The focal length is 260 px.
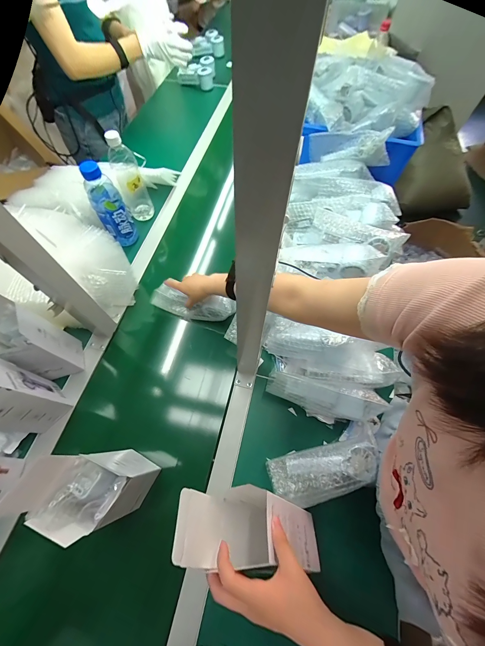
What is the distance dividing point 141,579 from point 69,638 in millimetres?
145

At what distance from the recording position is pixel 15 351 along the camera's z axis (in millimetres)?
439

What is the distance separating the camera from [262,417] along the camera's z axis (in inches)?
21.96

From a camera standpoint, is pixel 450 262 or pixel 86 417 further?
pixel 86 417

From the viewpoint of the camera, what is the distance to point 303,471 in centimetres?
44.4

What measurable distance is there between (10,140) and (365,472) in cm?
206.1

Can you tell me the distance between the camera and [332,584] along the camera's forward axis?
397 millimetres

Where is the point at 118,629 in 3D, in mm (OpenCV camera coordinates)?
(-263, 651, 552)

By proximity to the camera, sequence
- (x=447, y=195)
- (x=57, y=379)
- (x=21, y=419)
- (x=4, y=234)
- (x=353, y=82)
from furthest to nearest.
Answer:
(x=447, y=195)
(x=353, y=82)
(x=57, y=379)
(x=21, y=419)
(x=4, y=234)

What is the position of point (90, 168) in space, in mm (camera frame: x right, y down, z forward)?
(-321, -327, 551)

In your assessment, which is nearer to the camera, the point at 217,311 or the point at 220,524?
the point at 220,524

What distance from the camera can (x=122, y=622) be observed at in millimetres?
559

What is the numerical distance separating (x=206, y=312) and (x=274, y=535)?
42.1 cm

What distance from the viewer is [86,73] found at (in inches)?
28.80

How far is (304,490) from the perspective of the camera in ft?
1.372

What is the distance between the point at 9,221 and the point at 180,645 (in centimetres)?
64.4

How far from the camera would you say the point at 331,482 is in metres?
0.426

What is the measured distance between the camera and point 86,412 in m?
0.678

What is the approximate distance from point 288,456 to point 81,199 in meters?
0.730

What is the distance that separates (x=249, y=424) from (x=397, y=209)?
62.4cm

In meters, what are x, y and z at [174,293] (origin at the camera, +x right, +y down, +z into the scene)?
(-0.163, -0.070, 0.620)

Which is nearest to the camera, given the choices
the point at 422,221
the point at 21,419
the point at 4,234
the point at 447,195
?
the point at 4,234

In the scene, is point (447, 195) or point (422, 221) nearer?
point (422, 221)
